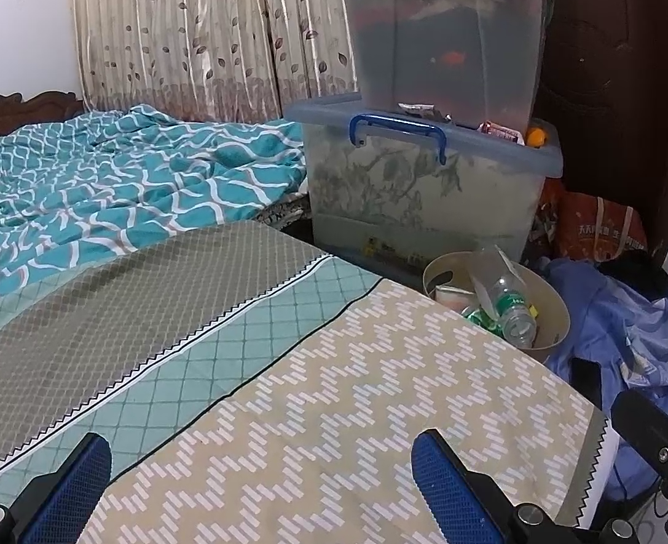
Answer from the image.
Operator: Estimate the distance from the camera to the surface at (x=81, y=286). No need to be exact.
Robot: About 42cm.
Operator: The surface at (x=48, y=266) and the surface at (x=252, y=460): which is further from the camera?
Robot: The surface at (x=48, y=266).
Operator: Which is closer to the camera if you compare the surface at (x=128, y=89) and the surface at (x=83, y=257)?
Robot: The surface at (x=83, y=257).
Operator: How far back from the lens is the surface at (x=573, y=193)? No need to be exact.
Robot: About 102cm.
Operator: how far between the surface at (x=128, y=89) and the surface at (x=573, y=193)
No need to be exact.
Robot: About 205cm.
Operator: Kindly provide the distance between the surface at (x=83, y=257) and the surface at (x=369, y=148). No need to be exact.
Robot: About 47cm.
Operator: How far is the surface at (x=369, y=148) from where the picture was taken? No need to be exact.
Robot: About 57cm.
Operator: How much is the distance from the surface at (x=48, y=266) to the surface at (x=81, y=286)? No need to be exact.
Robot: About 11cm.
